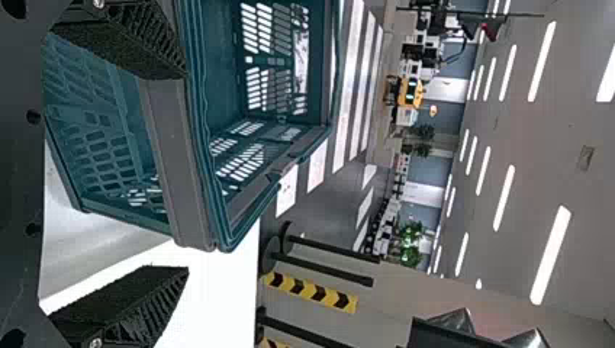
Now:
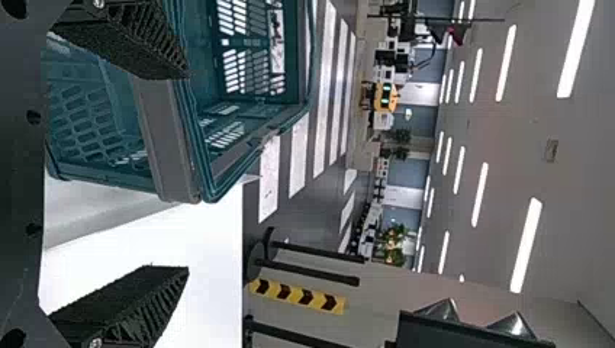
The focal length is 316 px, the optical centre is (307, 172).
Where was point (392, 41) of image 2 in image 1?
[420, 34]
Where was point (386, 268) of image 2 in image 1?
[401, 270]
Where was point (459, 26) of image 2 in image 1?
[492, 21]
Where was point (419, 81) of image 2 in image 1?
[447, 77]
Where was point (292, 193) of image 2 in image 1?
[310, 188]
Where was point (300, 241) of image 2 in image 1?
[317, 235]
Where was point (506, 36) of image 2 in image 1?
[544, 34]
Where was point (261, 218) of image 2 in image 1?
[279, 212]
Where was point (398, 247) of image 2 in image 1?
[414, 245]
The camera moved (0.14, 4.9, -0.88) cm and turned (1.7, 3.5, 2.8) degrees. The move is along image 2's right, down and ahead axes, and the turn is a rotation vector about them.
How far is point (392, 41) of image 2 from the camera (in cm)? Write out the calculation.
Same point in image 1: (420, 34)
Lens distortion: small
Without the rotation = (420, 34) rotated by (-1.7, -3.5, -2.8) degrees = (391, 43)
Shift in y = 43 - 41 = 2 px, too small to triangulate
Depth ≈ 823.6 cm
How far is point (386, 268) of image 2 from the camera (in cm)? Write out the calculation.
Same point in image 1: (401, 270)
Lens distortion: small
Without the rotation = (401, 270) rotated by (-1.7, -3.5, -2.8) degrees = (386, 274)
Shift in y = 274 - 268 = 6 px, too small to triangulate
Depth ≈ 299.4 cm
